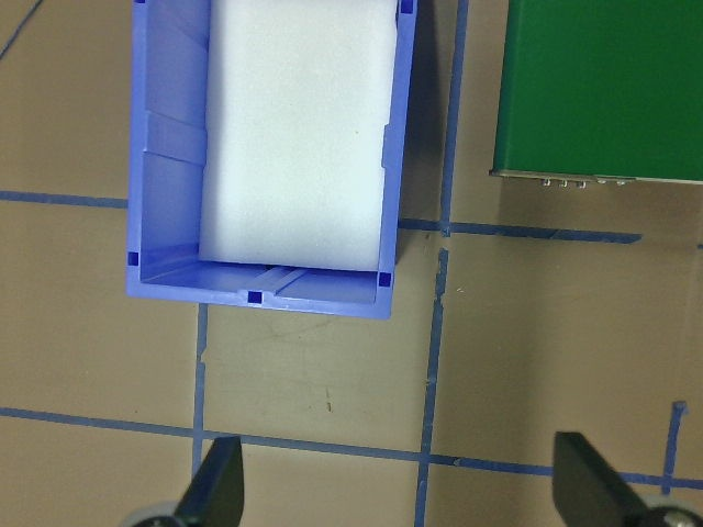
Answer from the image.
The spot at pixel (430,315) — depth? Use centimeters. 50.8 cm.
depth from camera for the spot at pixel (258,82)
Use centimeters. 46.7 cm.
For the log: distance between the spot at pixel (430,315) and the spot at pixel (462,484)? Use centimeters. 18.1 cm.
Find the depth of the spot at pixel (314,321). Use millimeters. 521 mm.
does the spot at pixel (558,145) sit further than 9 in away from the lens Yes.
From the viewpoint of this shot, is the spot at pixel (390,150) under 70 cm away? Yes.
